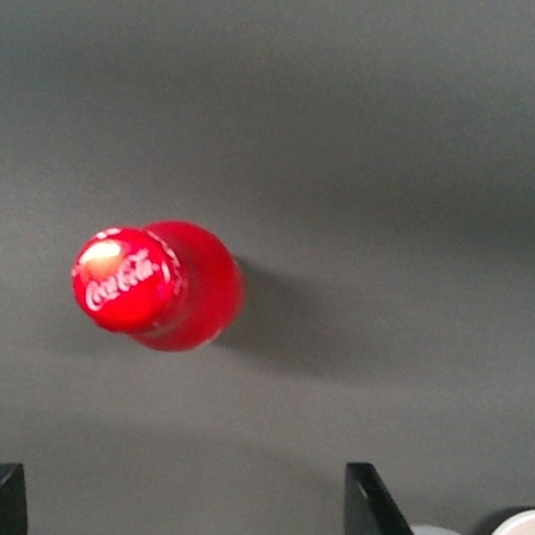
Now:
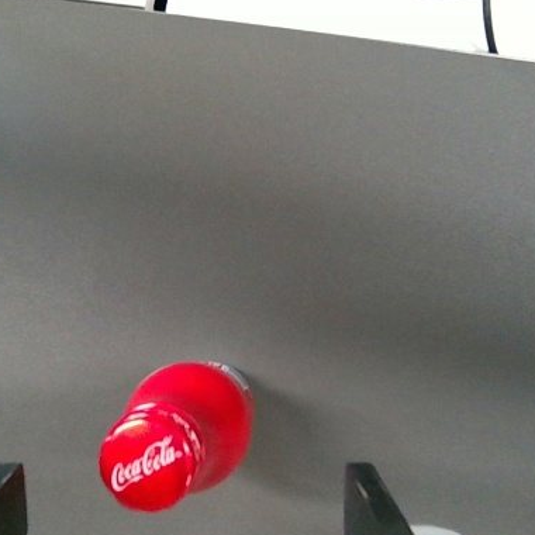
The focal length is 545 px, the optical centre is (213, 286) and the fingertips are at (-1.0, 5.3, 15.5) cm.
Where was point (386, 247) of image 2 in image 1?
[376, 116]
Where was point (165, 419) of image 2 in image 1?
[141, 236]
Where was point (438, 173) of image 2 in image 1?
[428, 33]
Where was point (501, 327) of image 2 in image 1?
[500, 192]
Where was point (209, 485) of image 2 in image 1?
[197, 338]
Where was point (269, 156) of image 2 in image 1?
[248, 27]
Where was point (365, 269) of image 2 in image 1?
[354, 141]
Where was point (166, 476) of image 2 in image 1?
[144, 291]
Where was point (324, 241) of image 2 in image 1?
[310, 114]
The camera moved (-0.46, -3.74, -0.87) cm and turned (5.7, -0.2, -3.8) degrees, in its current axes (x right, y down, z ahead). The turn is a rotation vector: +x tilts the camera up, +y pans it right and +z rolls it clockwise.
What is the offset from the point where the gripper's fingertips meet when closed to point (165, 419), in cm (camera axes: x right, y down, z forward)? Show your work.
In image 1: (141, 236)
Lens distortion: small
With the camera's turn undone = (141, 236) rotated by (-5.7, 0.2, 3.8) degrees = (145, 286)
Shift in y = 286 - 419 = -133 px
Pixels from centre = 286 - 286 = 0 px
Depth = (focal length * move down - pixels from centre * move ahead) / shift = (545 * (-3.74) - 0 * (-0.87)) / (-133) = (-2038.3 - 0) / (-133) = -2038.3 / (-133) = 15.3 cm
Right of the camera = (x - centre x) * depth / focal length = (165 - 213) * 15.3 / 545 = -1.3 cm
Down from the camera = (y - centre y) * depth / focal length = (419 - 286) * 15.3 / 545 = 3.7 cm
Offset = (right, down, depth) - fingertips = (-1.3, 3.7, 15.3) - (-1.0, 5.3, 15.5) = (-0.3, -1.6, -0.2) cm
If I closed now, would that point be between the fingertips? maybe
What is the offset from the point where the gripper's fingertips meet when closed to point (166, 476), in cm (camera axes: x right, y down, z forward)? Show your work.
In image 1: (144, 291)
Lens distortion: small
With the camera's turn undone = (144, 291) rotated by (-5.7, 0.2, 3.8) degrees = (144, 341)
Shift in y = 341 - 476 = -135 px
Pixels from centre = 341 - 286 = 55 px
Depth = (focal length * move down - pixels from centre * move ahead) / shift = (545 * (-3.74) - 55 * (-0.87)) / (-135) = (-2038.3 - (-47.85)) / (-135) = -1990.45 / (-135) = 14.7 cm
Right of the camera = (x - centre x) * depth / focal length = (166 - 213) * 14.7 / 545 = -1.3 cm
Down from the camera = (y - centre y) * depth / focal length = (476 - 286) * 14.7 / 545 = 5.1 cm
Offset = (right, down, depth) - fingertips = (-1.3, 5.1, 14.7) - (-1.0, 5.3, 15.5) = (-0.3, -0.2, -0.8) cm
If I closed now, would that point be between the fingertips? yes
